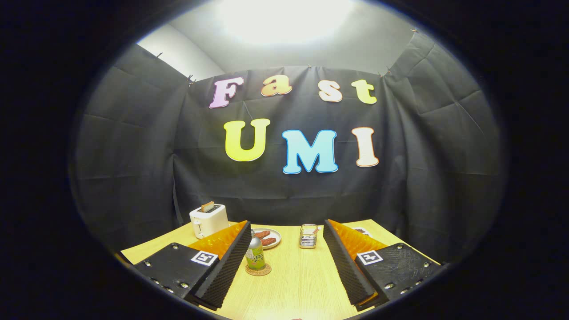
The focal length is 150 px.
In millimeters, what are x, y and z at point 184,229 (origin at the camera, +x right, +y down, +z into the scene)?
(-595, 414, 592)

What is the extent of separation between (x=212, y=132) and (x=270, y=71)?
757 mm

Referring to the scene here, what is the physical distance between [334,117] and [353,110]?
0.513 feet

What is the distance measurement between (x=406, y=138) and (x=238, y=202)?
118.7cm

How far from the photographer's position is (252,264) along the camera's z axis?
329mm

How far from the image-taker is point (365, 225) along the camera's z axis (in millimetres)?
650

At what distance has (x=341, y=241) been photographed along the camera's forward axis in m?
0.092

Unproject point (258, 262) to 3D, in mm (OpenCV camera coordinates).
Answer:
(-87, 327, 331)

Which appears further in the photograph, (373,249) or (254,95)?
(254,95)

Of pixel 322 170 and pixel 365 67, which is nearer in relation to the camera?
pixel 322 170

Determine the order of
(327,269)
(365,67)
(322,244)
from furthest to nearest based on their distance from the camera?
(365,67) → (322,244) → (327,269)

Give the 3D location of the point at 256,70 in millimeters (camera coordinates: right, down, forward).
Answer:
(-284, -976, 1008)

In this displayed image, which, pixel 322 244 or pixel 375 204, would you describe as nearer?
pixel 322 244

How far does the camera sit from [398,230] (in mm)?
662

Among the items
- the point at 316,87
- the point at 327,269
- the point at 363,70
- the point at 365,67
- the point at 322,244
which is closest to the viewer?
the point at 327,269

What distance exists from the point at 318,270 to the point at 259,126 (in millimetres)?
915

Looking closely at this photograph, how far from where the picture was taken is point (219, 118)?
3.148 ft

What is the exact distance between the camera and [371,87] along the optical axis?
847 mm

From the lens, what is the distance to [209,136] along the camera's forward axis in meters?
0.948

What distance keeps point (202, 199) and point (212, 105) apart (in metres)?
0.863

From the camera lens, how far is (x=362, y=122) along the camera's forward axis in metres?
0.826

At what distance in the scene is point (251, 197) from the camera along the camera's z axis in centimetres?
86.0

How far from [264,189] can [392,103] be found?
113.9cm
